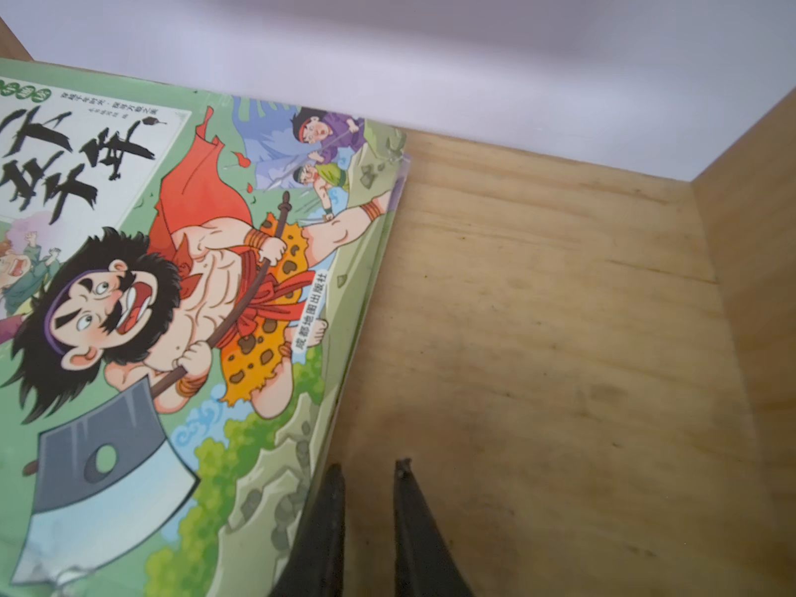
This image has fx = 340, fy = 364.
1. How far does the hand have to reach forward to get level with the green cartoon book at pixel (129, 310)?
1.4 inches
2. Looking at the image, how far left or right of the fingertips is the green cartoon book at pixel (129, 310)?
Left 3.2 inches
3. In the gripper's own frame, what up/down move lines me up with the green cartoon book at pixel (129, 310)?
Up 1.3 inches
